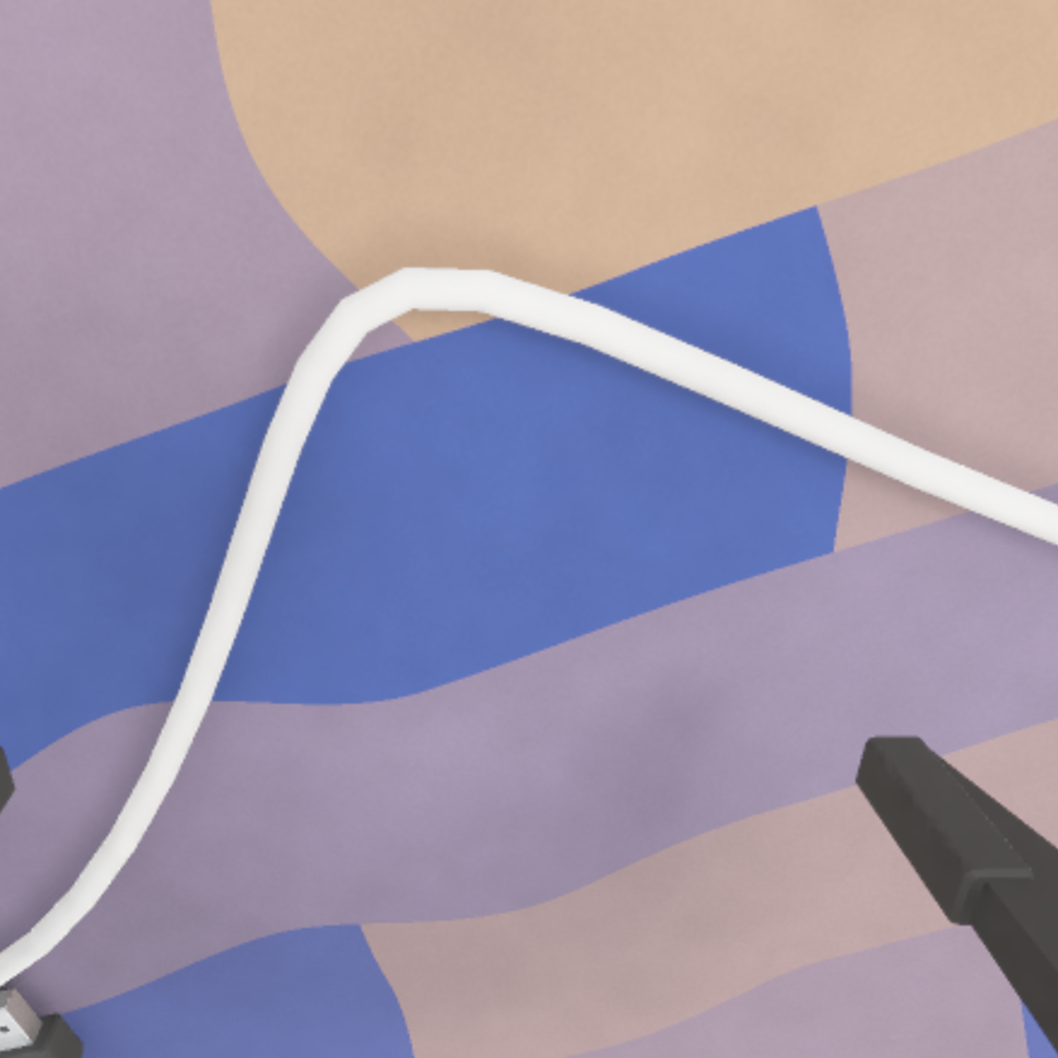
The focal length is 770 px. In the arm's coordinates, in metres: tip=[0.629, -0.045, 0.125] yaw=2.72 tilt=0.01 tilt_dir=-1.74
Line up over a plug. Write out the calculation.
Plug: at (15, 1027)
Spot straight below the gripper: (431, 603)
Error right in the picture ≈ -0.086 m
Error up in the picture ≈ -0.098 m
Picture right, in the arm's axes = (cos(yaw), sin(yaw)) = (cos(2.72), sin(2.72)) = (-0.912, 0.409)
Picture up, in the arm's axes = (-sin(yaw), cos(yaw)) = (-0.409, -0.912)
Move = error right * picture right + error up * picture up = -0.086 * (-0.912, 0.409) + (-0.098) * (-0.409, -0.912) = (0.119, 0.054) m
Goal = tip + move = (0.629, -0.045) + (0.119, 0.054) = (0.748, 0.009) m
Distance to move = sqrt(0.119^2 + 0.054^2) = 0.131 m
Lined up before moving (within 0.02 m)? 0.131 >= 0.02, so no
